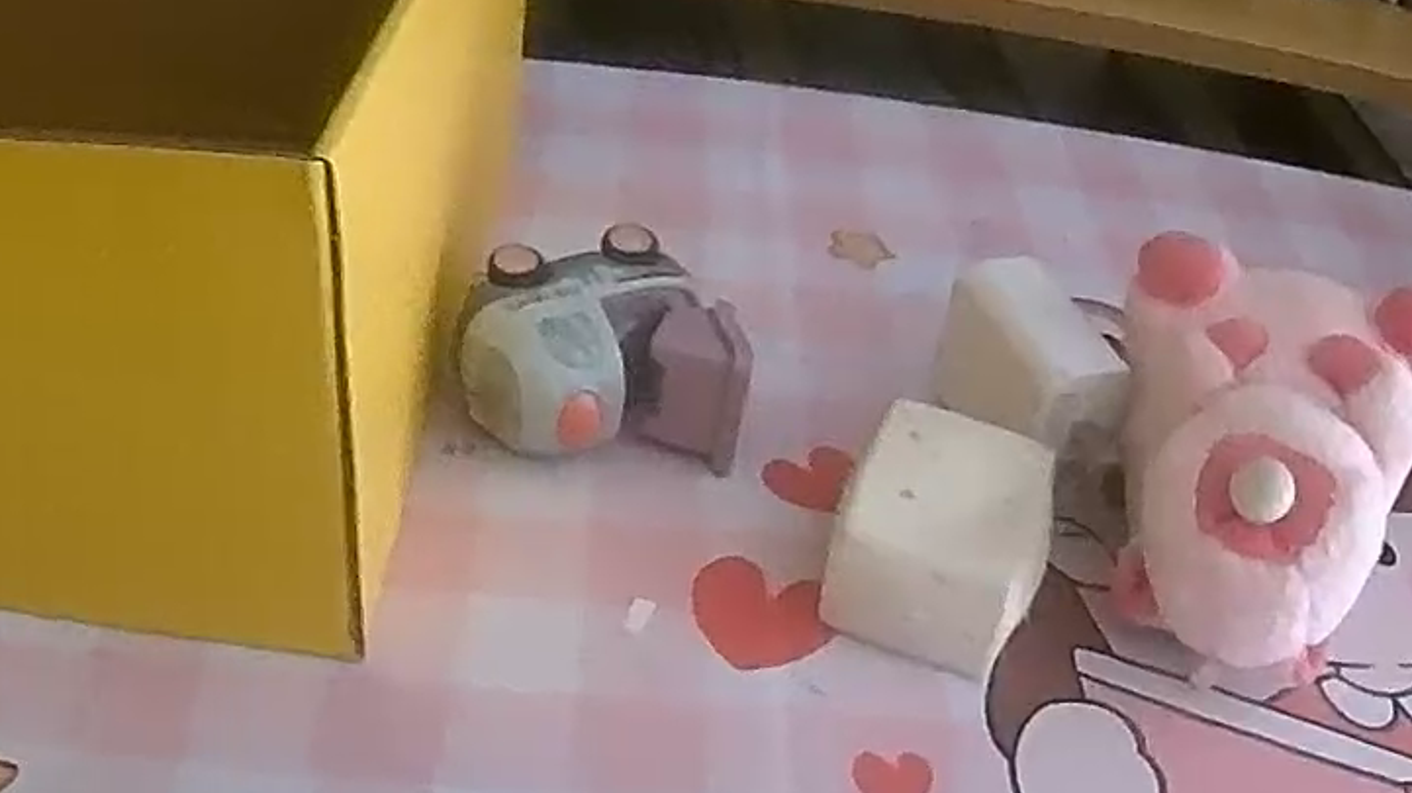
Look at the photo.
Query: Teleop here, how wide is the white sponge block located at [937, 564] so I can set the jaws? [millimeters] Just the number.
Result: 46
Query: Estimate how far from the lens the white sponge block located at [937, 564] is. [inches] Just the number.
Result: 12.0
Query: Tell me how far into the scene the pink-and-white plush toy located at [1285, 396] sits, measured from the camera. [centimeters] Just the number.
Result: 30.5
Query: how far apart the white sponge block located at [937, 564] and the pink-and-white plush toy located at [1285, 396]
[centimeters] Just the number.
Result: 8.8
